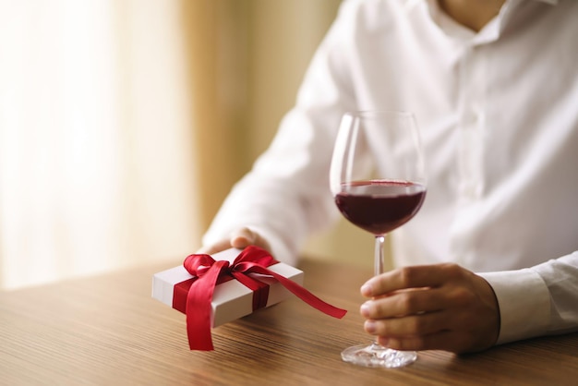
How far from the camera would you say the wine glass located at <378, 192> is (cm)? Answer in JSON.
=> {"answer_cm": 89.3}
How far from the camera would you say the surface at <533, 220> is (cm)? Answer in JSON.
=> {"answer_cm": 122.4}
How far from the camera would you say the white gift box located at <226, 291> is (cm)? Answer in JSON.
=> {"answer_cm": 91.4}
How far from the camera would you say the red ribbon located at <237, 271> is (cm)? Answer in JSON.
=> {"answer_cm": 94.5}
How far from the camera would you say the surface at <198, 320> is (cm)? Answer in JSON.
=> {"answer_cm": 88.7}
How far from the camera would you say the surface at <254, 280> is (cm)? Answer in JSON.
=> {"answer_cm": 94.6}
